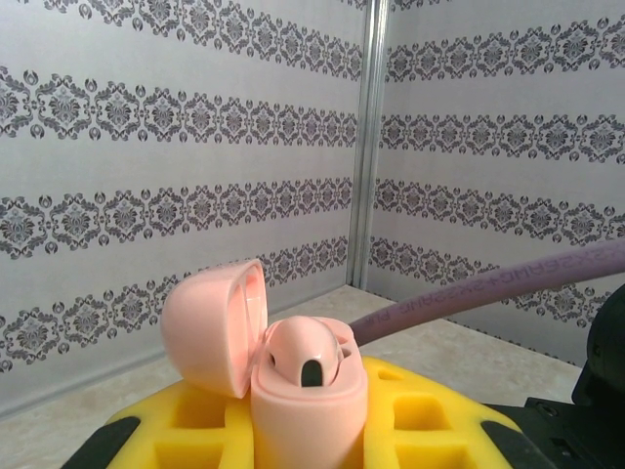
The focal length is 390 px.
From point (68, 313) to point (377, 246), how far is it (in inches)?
24.28

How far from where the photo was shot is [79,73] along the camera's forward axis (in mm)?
441

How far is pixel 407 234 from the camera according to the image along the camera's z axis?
0.823m

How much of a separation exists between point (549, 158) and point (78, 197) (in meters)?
0.700

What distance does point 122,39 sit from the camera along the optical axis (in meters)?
0.466

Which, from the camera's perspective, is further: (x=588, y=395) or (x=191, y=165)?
(x=191, y=165)

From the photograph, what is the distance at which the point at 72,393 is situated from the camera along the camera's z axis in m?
0.466

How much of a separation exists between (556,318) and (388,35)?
624mm

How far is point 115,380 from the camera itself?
0.493 m

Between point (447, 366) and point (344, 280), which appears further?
point (344, 280)

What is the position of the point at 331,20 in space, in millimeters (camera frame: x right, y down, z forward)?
(48, -408, 715)

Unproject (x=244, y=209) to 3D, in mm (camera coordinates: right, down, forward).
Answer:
(-105, -48, 657)

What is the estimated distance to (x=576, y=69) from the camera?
0.581 metres

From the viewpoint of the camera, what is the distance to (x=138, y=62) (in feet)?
1.590

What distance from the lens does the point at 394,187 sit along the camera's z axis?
0.829m

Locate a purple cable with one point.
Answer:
(488, 287)

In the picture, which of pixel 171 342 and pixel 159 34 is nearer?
pixel 171 342

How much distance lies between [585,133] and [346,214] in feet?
1.496

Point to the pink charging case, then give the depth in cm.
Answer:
(312,400), 6.0 cm
